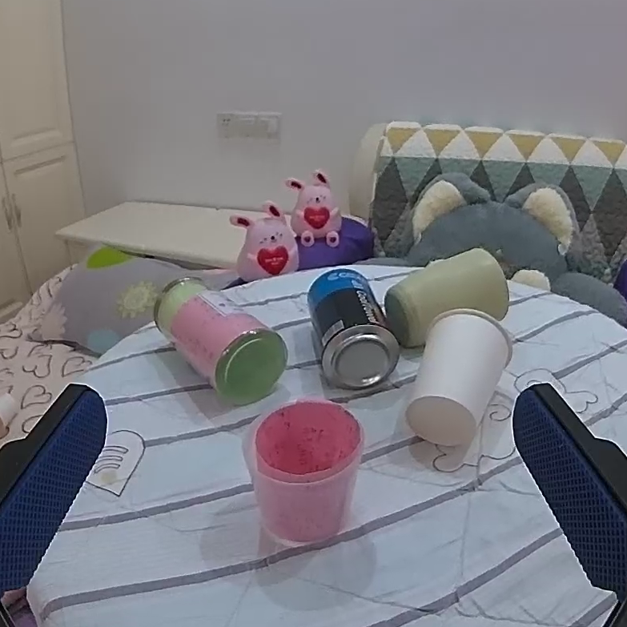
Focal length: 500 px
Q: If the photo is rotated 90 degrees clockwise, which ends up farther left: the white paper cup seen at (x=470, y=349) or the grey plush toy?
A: the white paper cup
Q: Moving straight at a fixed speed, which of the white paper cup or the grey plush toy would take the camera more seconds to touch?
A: the grey plush toy
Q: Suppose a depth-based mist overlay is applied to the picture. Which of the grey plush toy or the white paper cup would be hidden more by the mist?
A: the grey plush toy
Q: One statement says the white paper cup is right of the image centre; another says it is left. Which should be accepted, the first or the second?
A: the first
